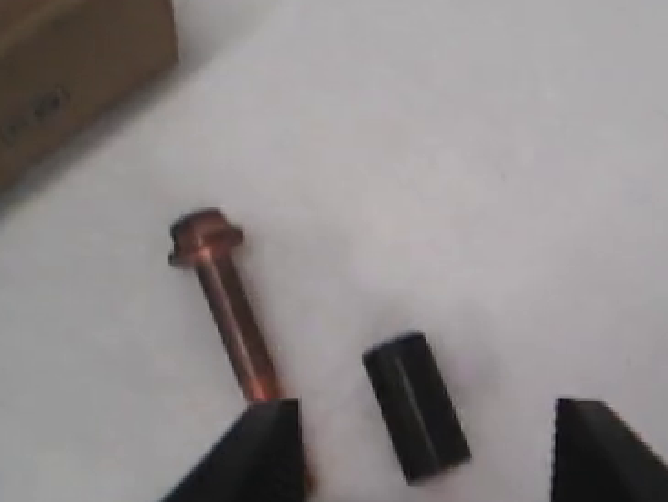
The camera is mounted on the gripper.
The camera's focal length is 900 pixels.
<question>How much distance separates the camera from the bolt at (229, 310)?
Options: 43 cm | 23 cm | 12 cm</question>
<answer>23 cm</answer>
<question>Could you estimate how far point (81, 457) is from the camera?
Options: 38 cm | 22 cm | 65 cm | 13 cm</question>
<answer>22 cm</answer>
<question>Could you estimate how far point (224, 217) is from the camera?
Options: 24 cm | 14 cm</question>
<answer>24 cm</answer>
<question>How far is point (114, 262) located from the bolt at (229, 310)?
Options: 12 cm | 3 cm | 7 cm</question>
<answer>3 cm</answer>
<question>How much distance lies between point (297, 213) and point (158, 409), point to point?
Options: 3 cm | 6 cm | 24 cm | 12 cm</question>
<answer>6 cm</answer>
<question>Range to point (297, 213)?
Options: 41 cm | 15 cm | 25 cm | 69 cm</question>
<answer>25 cm</answer>
